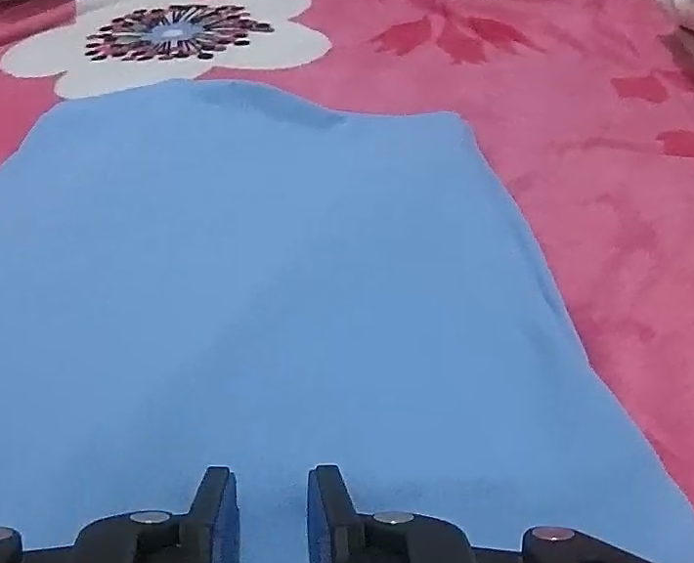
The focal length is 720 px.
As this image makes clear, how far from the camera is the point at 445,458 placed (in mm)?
169

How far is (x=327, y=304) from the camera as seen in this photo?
0.709ft

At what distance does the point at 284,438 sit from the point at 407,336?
50mm

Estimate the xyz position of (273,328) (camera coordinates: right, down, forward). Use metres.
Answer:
(-0.021, 0.014, 0.207)

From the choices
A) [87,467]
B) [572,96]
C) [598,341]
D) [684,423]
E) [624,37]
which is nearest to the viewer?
[87,467]

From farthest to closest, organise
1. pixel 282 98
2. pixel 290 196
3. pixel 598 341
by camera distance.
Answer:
pixel 282 98, pixel 290 196, pixel 598 341

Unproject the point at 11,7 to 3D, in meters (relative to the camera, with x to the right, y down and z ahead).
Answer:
(-0.289, -0.245, 0.559)

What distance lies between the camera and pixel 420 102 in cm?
39.9

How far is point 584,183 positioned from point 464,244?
0.11 metres

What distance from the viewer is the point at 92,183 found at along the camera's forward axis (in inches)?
11.05

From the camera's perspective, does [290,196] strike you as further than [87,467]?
Yes

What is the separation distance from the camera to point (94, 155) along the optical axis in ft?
0.99

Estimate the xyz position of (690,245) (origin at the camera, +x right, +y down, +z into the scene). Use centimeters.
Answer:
(14.3, -1.6, 27.8)

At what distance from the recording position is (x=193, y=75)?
0.42 m

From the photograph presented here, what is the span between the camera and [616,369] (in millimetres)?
213

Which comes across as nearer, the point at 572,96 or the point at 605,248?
the point at 605,248

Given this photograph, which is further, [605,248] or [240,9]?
[240,9]

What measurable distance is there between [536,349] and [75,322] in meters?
0.14

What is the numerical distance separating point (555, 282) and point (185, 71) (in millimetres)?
281

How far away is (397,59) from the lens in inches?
18.10

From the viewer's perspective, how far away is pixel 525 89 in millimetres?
425

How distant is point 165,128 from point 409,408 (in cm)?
19.4

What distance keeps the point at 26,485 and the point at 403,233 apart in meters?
0.14
